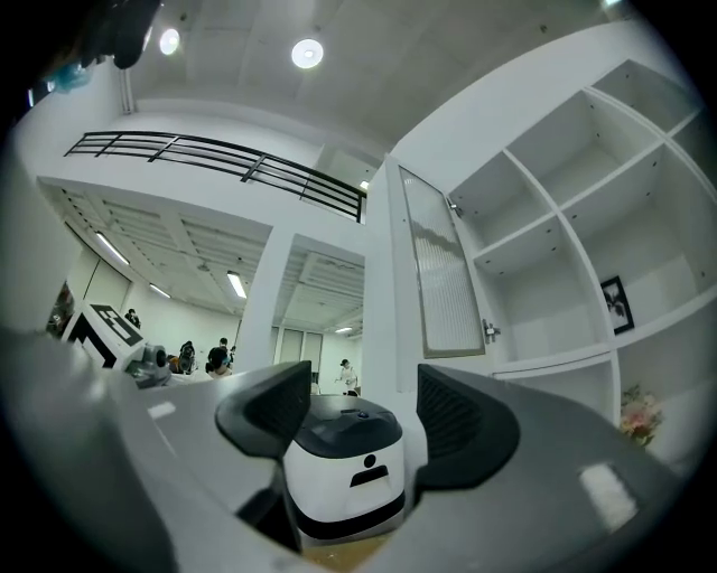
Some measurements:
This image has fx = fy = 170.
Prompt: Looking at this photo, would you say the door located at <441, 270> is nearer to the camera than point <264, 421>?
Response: No.

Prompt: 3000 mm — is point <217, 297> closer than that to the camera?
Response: No.

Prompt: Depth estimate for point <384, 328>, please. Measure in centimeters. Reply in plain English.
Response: Seen from the camera, point <384, 328> lies at a depth of 117.8 cm.

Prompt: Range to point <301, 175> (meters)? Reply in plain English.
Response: Relative to the camera, point <301, 175> sits at a depth of 2.010 m.

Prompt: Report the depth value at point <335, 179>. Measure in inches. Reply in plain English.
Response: Relative to the camera, point <335, 179> sits at a depth of 87.6 in.

